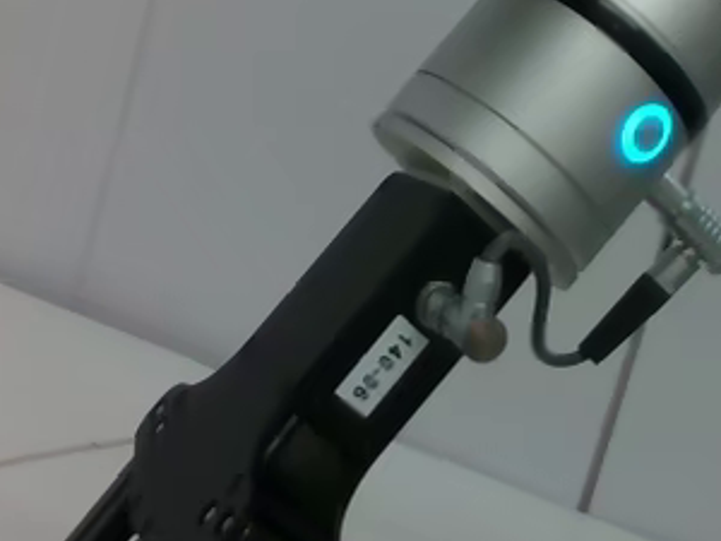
From the lens, the spot at pixel (359, 111) is about 36 inches away.
A string stretched from the spot at pixel (217, 34) to the spot at pixel (626, 472) would measure 15 inches.
The spot at pixel (626, 472) lies at roughly 34 inches from the camera.
The distance between the lens and the spot at pixel (174, 56) is 38 inches.
Checking the spot at pixel (58, 169) against the spot at pixel (664, 345), the one with less depth is the spot at pixel (664, 345).
From where the picture was taken, the spot at pixel (130, 417) is about 31 inches away.
The vector from the spot at pixel (58, 169) to the spot at pixel (359, 111) has a length of 9 inches.
As the crow flies, the spot at pixel (130, 417) to the spot at pixel (174, 56) is 11 inches.
